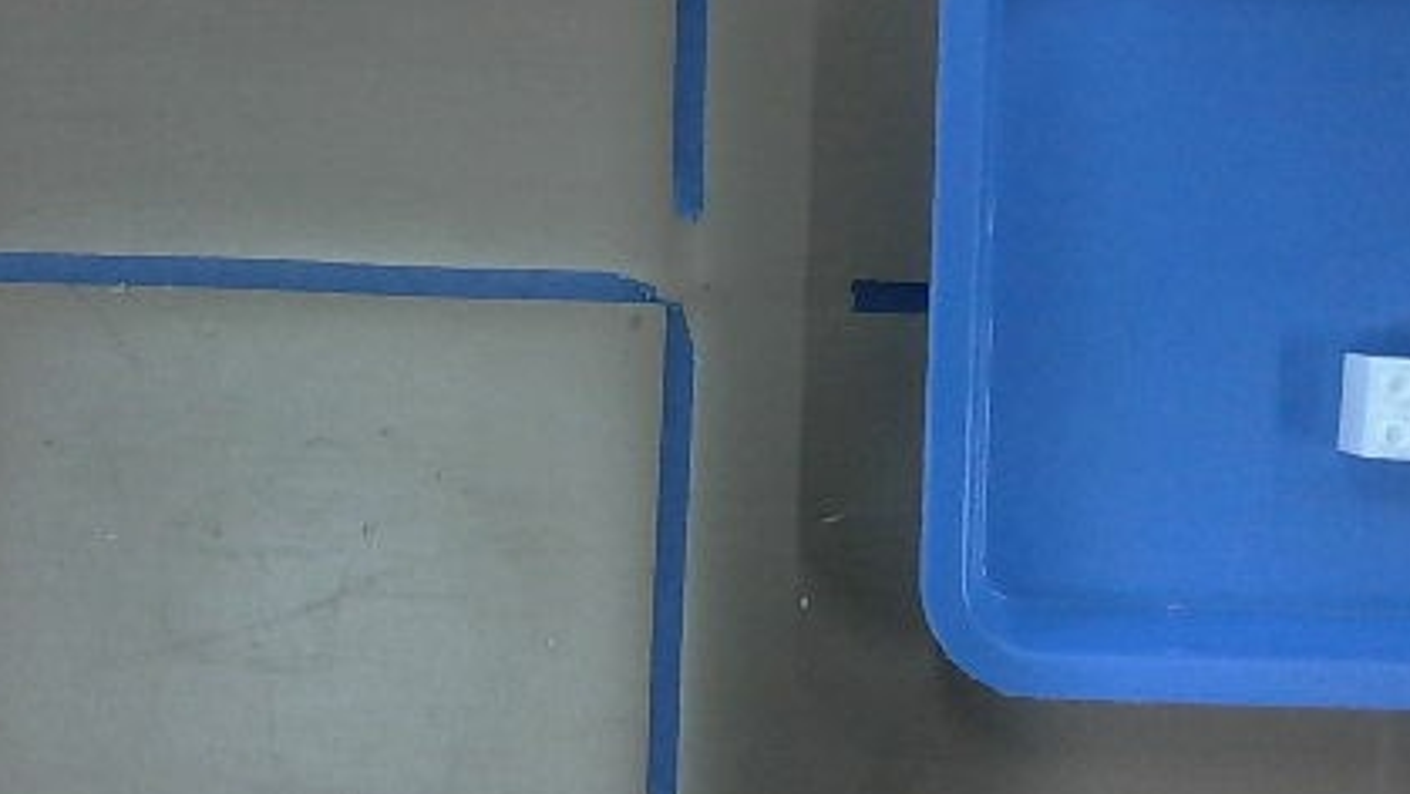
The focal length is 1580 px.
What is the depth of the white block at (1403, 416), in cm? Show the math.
True size ≈ 3.1 cm
Edges: (1400, 460), (1408, 363)
Size in pixels = √((1408 − 1400)² + (460 − 363)²) = 97 px
Depth = focal length × true size / size in pixels = 1580 × 3.1 / 97 = 50.5 cm
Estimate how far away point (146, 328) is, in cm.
51.3
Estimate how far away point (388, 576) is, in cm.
52.1
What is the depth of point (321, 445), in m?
0.52
